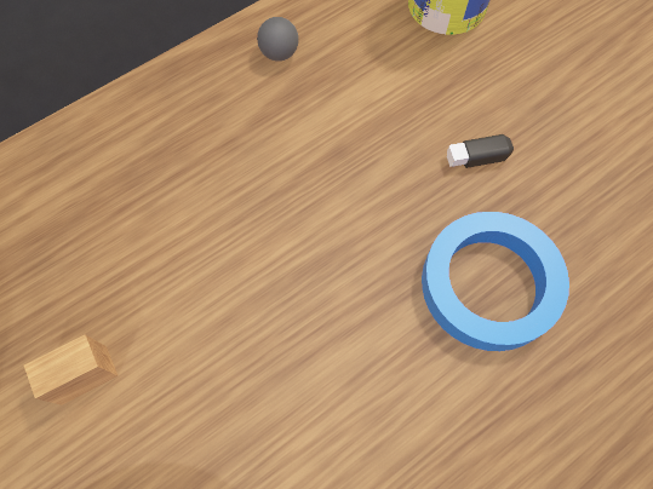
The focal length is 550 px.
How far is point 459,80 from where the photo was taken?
1.753 ft

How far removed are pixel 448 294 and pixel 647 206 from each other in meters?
0.206

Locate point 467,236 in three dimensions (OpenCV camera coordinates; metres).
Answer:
(0.114, -0.006, 0.445)

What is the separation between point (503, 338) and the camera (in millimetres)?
412

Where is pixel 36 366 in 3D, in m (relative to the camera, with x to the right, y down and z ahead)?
(-0.206, 0.087, 0.387)

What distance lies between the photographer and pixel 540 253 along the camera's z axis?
439 millimetres

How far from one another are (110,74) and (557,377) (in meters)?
0.813

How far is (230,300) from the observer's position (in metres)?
0.449

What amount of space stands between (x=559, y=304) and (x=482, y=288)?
0.194 ft

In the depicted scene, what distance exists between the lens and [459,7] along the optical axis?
1.698 ft

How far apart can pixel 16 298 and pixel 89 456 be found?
147 mm

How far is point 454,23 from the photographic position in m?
0.536

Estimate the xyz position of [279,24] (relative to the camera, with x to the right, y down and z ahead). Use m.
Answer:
(-0.044, -0.203, 0.510)

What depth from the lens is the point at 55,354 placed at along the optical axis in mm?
390

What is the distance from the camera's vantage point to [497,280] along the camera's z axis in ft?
1.495

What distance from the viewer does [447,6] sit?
20.38 inches

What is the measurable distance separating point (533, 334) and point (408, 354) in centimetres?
9.5
